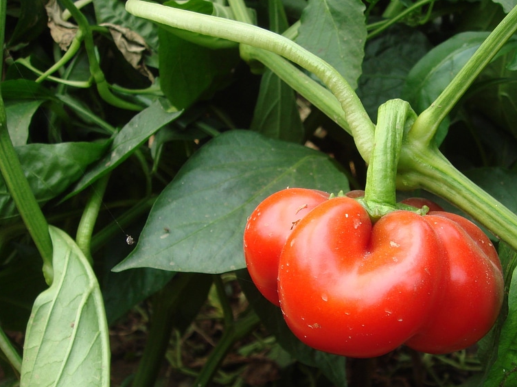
Input: Hey, which is nearer the camera, the ripe red bell pepper at 374,274 or the large green leaf at 223,200?
Output: The ripe red bell pepper
Input: Is the curved stem at 270,44 out past 130 millimetres from the camera? Answer yes or no.
Output: Yes
Input: Looking at this photo, what's the depth of the pepper stem at 386,156, in millimetres?
Output: 255 millimetres
Input: For the log: distance between the curved stem at 270,44 and the pepper stem at 386,156, in millimetres?
Output: 56 millimetres
Input: Camera distance of the point at 44,376, in millimetres?
Output: 283 millimetres
